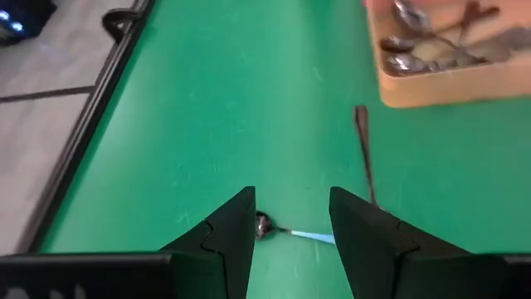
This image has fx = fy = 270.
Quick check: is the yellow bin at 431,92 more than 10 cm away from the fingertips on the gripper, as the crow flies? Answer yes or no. Yes
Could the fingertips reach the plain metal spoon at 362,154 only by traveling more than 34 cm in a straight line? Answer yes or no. No
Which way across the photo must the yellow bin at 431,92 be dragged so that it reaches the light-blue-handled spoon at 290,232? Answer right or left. Left
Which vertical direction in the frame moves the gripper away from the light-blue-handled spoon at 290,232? Up
